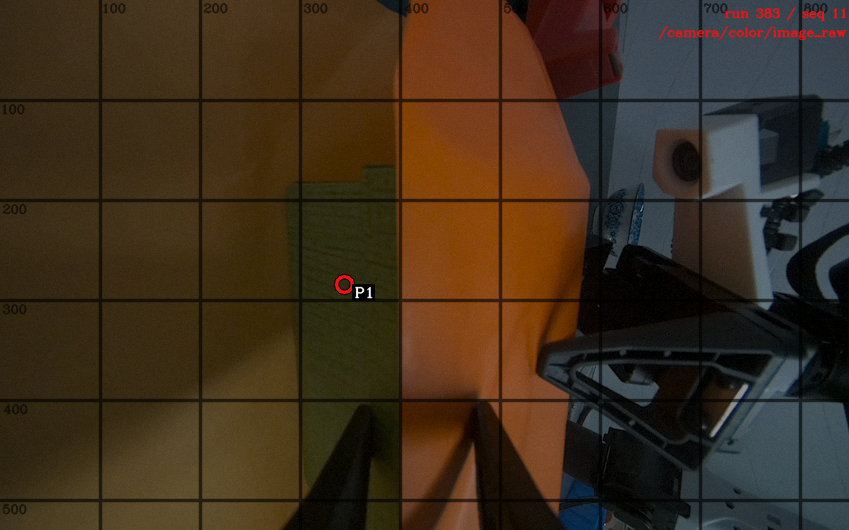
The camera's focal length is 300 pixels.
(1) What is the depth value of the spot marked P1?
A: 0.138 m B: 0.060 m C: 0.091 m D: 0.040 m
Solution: C
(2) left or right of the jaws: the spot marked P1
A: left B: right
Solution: A
